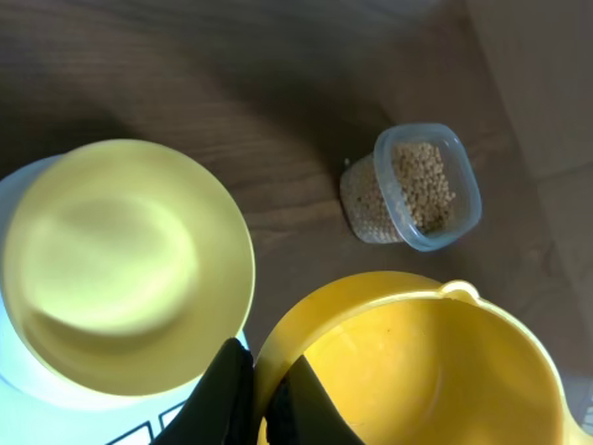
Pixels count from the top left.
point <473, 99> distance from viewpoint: 73cm
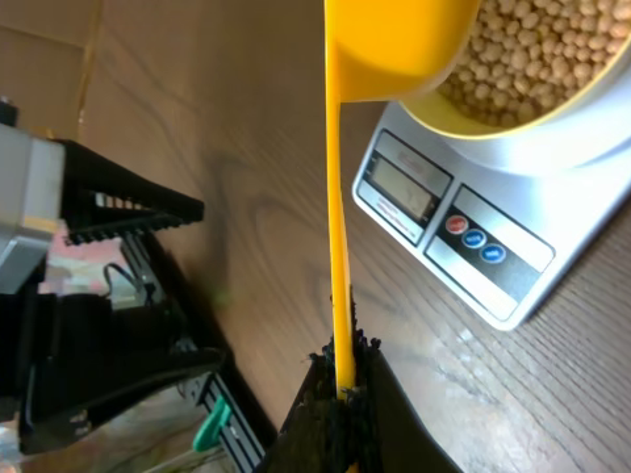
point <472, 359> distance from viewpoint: 27cm
